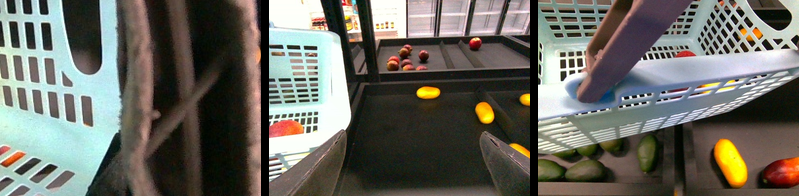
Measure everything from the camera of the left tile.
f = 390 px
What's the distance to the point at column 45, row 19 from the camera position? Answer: 26.6 cm
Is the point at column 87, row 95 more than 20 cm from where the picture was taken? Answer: yes
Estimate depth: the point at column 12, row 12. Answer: 27.5 cm
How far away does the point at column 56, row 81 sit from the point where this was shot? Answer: 28.0 cm
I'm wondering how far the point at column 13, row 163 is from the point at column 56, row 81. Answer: 6.5 cm
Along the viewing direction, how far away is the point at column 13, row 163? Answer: 27.4 cm
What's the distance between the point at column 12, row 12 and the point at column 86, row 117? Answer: 9.4 cm
